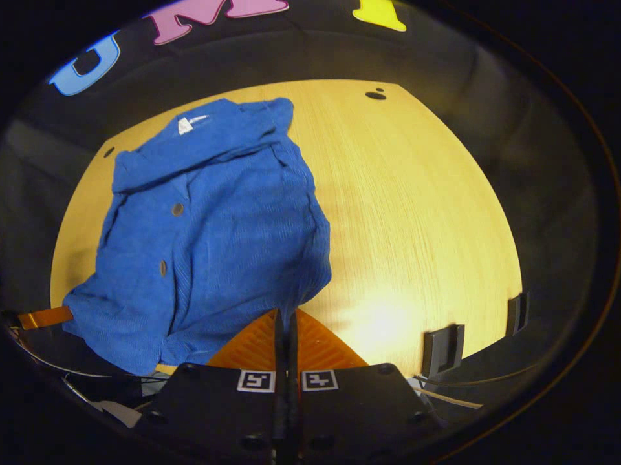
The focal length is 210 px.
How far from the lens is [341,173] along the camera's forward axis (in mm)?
294

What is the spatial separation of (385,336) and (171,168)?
419 millimetres

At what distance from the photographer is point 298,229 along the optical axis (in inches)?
9.57

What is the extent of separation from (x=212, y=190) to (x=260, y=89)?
1.519 ft

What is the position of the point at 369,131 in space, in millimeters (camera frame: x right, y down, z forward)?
(119, -218, 344)

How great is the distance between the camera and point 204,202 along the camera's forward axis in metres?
0.244

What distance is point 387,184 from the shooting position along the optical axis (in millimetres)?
285

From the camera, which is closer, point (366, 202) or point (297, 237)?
point (297, 237)

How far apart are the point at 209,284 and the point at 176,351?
10.7cm

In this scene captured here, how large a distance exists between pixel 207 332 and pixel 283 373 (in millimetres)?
160

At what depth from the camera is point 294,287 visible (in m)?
0.211

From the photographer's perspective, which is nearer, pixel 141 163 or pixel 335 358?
pixel 335 358

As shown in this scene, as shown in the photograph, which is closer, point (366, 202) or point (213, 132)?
point (366, 202)

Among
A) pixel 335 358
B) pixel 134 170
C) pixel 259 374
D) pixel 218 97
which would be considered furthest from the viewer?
pixel 218 97

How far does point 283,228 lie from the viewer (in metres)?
0.244

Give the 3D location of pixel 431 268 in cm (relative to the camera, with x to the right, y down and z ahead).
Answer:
(15.5, 5.0, 22.9)

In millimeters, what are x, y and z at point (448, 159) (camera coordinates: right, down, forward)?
(274, -159, 315)

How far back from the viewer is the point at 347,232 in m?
0.253

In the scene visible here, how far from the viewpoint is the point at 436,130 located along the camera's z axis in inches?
14.12

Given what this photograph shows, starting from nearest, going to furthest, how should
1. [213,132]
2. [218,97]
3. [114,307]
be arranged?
[114,307]
[213,132]
[218,97]

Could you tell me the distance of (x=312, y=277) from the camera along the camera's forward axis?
0.215 metres

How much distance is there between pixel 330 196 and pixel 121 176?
406 mm

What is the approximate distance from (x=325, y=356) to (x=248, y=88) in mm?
722
